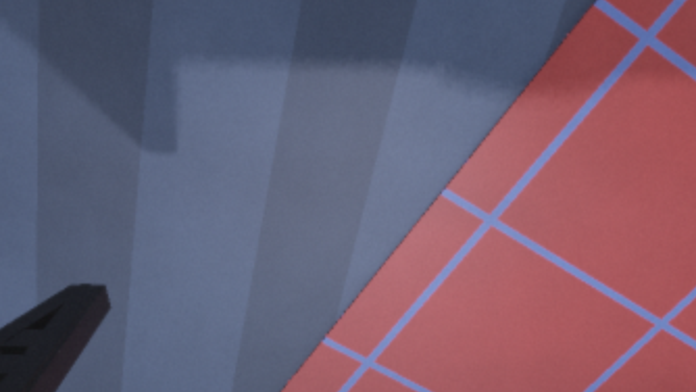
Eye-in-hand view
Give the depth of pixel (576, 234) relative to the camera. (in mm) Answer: Approximately 128 millimeters.
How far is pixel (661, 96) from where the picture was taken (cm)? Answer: Around 11.1 centimeters.
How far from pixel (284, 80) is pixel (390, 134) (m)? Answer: Roughly 0.021 meters.
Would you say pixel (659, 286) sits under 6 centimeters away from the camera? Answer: No.
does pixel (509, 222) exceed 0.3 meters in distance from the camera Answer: No.
